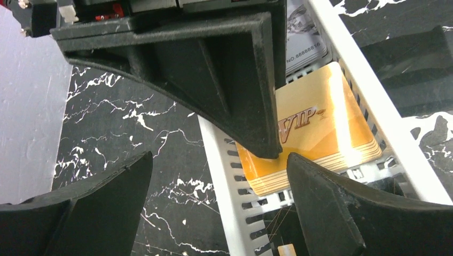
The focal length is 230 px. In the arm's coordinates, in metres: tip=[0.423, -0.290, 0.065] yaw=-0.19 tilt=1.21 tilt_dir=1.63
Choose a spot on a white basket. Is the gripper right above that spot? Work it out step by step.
White basket: at (241, 205)
Going straight down, the gripper lands at: (222, 158)
Error right in the picture ≈ 0.008 m
Error up in the picture ≈ -0.030 m
Picture right, in the arm's axes = (cos(yaw), sin(yaw)) = (cos(-0.19), sin(-0.19)) = (0.982, -0.189)
Picture up, in the arm's axes = (-sin(yaw), cos(yaw)) = (0.189, 0.982)
Move = error right × picture right + error up × picture up = 0.008 × (0.982, -0.189) + (-0.030) × (0.189, 0.982) = (0.002, -0.031) m
Goal = tip + move = (0.423, -0.290) + (0.002, -0.031) = (0.425, -0.321) m
Length of the move = √(0.002² + (-0.031)²) = 0.031 m
Lined up (within 0.02 m)? 0.031 ≥ 0.02, so no
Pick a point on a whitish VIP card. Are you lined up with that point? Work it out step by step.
Whitish VIP card: at (305, 45)
Going straight down, the gripper lands at: (222, 158)
Error right in the picture ≈ 0.054 m
Error up in the picture ≈ 0.086 m
Picture right, in the arm's axes = (cos(yaw), sin(yaw)) = (cos(-0.19), sin(-0.19)) = (0.982, -0.189)
Picture up, in the arm's axes = (-sin(yaw), cos(yaw)) = (0.189, 0.982)
Move = error right × picture right + error up × picture up = 0.054 × (0.982, -0.189) + 0.086 × (0.189, 0.982) = (0.069, 0.074) m
Goal = tip + move = (0.423, -0.290) + (0.069, 0.074) = (0.492, -0.216) m
Length of the move = √(0.069² + 0.074²) = 0.101 m
Lined up (within 0.02 m)? 0.101 ≥ 0.02, so no
